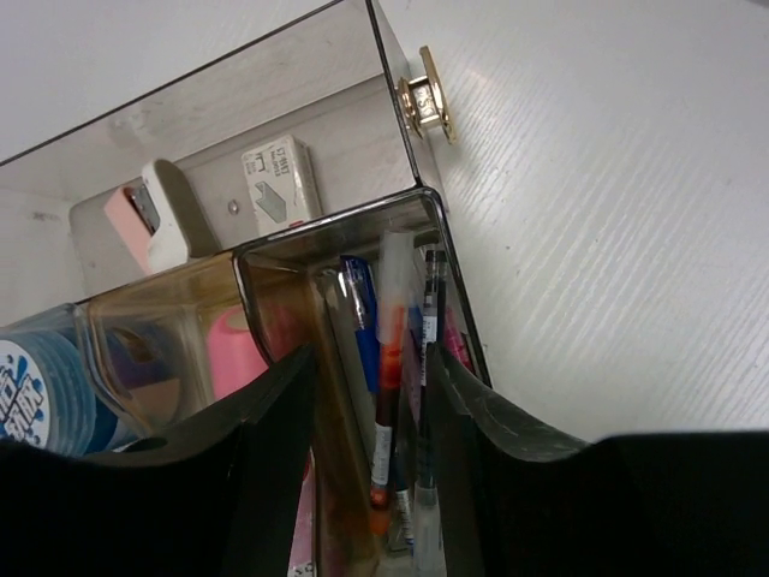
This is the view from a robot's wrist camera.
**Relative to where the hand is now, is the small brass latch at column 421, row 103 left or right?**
right

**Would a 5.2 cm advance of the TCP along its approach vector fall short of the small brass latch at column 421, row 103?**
yes

